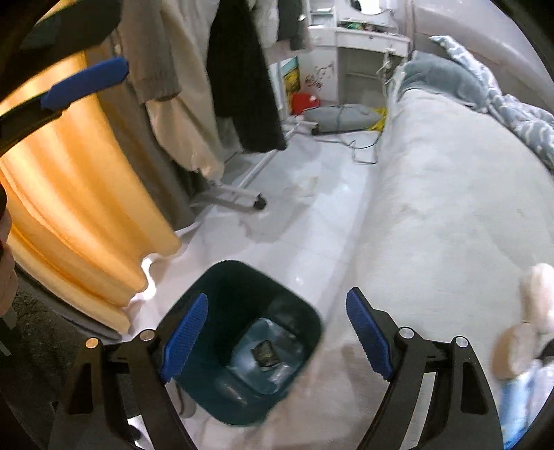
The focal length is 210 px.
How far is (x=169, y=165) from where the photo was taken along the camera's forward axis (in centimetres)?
58.3

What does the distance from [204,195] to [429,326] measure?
3.048ft

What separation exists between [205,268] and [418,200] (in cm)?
64.1

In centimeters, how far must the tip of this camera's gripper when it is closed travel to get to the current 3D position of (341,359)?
7.8

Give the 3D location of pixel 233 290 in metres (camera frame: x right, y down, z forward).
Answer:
(-0.085, 0.113, 0.406)

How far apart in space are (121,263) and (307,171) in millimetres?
825

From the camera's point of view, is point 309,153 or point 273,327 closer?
point 273,327

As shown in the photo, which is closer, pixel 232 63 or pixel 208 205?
pixel 232 63

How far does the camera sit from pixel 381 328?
0.247 feet

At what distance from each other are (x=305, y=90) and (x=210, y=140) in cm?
123.3

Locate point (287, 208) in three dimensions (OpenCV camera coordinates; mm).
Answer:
(40, -97, 797)

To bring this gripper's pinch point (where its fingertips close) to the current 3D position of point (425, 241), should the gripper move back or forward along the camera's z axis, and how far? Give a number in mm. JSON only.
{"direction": "forward", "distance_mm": 33}

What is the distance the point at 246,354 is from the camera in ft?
1.571

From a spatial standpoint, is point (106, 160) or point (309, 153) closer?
point (106, 160)

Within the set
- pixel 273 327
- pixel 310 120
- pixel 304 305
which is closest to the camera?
pixel 304 305

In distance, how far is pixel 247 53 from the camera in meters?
0.346

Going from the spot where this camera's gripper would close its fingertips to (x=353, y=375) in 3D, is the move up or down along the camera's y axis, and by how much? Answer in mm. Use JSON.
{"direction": "down", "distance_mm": 61}

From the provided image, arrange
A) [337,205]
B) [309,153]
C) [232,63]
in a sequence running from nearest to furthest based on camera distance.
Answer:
[232,63] → [337,205] → [309,153]

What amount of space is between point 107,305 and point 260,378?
52.5cm

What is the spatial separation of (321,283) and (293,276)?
0.087 meters

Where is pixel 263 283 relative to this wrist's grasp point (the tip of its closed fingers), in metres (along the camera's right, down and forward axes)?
(-0.022, 0.040, 0.194)

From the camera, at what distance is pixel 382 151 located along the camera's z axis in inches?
24.70

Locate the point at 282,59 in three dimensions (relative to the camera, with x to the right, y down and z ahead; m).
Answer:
(0.029, -0.837, 0.766)

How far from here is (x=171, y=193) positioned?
644mm

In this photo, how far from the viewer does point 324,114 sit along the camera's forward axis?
43.47 inches

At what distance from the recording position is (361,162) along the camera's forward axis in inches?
36.39

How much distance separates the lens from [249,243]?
71.9cm
